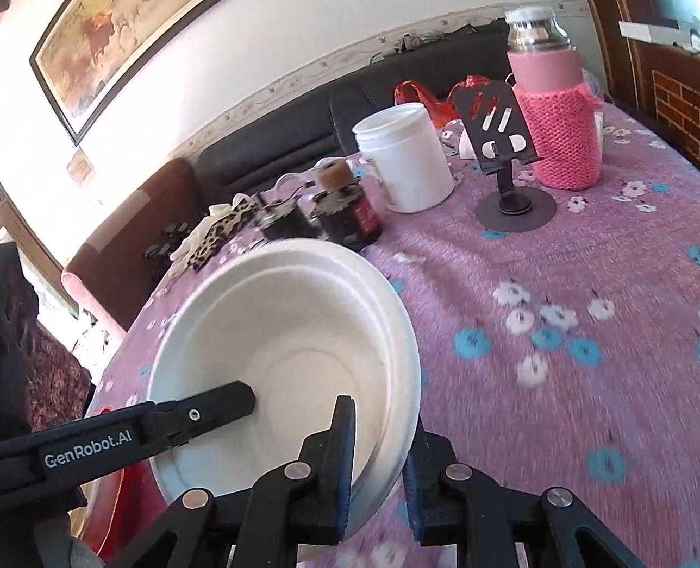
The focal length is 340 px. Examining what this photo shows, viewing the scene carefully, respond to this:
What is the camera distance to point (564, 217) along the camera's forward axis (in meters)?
0.253

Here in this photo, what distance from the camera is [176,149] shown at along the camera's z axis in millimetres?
1707

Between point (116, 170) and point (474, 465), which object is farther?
point (116, 170)

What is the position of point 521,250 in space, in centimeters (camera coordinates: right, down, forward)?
(13.9, -3.1, 24.8)

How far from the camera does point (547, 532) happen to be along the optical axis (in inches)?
1.86

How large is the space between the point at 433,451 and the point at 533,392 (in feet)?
0.385

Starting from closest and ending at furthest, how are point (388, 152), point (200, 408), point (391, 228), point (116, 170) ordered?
1. point (200, 408)
2. point (388, 152)
3. point (391, 228)
4. point (116, 170)

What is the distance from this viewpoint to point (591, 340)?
0.167 metres

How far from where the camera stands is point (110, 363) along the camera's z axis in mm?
456

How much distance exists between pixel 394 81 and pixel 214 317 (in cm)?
133.7

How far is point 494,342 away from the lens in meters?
0.202

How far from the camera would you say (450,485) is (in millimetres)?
67

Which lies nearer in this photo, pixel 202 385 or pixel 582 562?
pixel 582 562

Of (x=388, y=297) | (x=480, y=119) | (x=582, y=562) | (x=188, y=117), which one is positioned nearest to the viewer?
(x=582, y=562)

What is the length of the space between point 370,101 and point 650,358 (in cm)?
134.4

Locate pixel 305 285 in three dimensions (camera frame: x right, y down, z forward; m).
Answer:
(-0.019, 0.001, 0.144)

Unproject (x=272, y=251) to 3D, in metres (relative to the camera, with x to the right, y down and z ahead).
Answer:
(-0.034, -0.014, 0.143)

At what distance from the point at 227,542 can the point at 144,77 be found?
2186mm

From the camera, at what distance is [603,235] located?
0.705 ft

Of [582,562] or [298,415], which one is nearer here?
[582,562]

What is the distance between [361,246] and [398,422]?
270mm

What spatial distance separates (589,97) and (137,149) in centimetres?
229.2

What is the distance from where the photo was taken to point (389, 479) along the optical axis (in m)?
0.080
